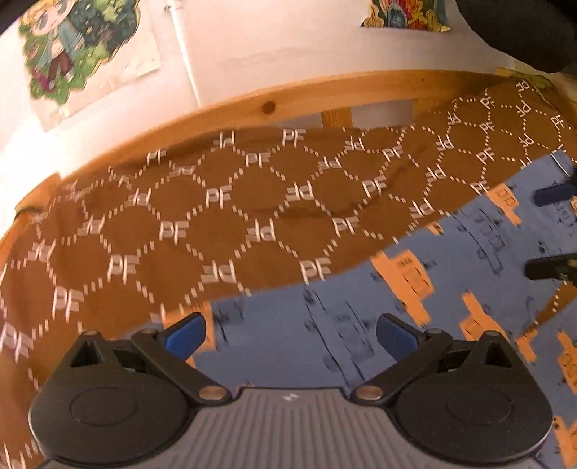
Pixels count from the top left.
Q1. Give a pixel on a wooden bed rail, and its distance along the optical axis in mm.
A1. 324,97, 357 millimetres

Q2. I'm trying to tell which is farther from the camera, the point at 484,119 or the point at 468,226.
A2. The point at 484,119, it's more distant.

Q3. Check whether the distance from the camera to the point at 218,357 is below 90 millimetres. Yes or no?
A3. No.

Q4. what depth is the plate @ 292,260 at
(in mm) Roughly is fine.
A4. I'd need a view that shows the plate, and this one doesn't.

